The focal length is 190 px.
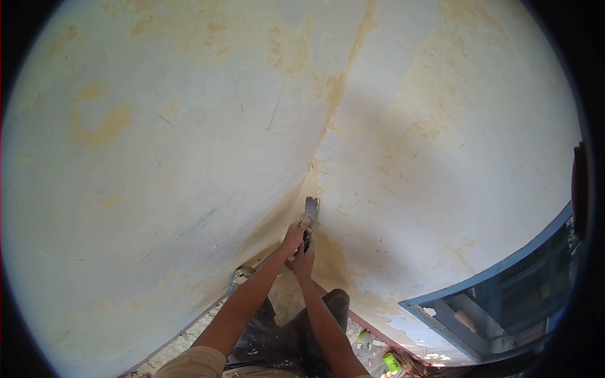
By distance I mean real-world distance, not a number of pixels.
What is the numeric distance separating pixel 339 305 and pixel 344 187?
16.54 inches

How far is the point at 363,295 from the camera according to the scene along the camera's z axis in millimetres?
675

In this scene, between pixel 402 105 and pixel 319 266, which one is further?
pixel 319 266

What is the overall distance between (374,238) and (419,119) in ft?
1.11

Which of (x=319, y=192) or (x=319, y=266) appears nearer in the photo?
(x=319, y=192)

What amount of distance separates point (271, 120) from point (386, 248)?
444 millimetres

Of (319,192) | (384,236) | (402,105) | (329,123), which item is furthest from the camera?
(319,192)

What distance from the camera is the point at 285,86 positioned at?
0.712 feet

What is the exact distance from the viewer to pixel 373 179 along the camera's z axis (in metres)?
0.40

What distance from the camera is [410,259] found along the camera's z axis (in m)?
0.43

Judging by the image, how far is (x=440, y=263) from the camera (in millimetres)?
361

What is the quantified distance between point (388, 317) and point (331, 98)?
0.88 m

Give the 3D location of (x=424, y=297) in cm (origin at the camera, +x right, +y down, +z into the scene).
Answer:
(43.5, 34.7, 45.1)

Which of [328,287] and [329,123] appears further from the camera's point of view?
[328,287]

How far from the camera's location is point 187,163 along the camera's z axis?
178mm

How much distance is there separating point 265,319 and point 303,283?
175 mm

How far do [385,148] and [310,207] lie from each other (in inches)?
11.50

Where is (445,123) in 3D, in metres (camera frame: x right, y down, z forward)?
(0.257, -0.114, 0.233)

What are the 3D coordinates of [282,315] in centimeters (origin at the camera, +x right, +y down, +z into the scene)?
(-4.6, 65.2, 86.0)

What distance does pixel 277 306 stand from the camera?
88.9cm

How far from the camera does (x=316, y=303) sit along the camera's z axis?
431mm

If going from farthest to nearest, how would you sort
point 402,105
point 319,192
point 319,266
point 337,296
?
1. point 319,266
2. point 337,296
3. point 319,192
4. point 402,105

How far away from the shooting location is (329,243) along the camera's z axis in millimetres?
636
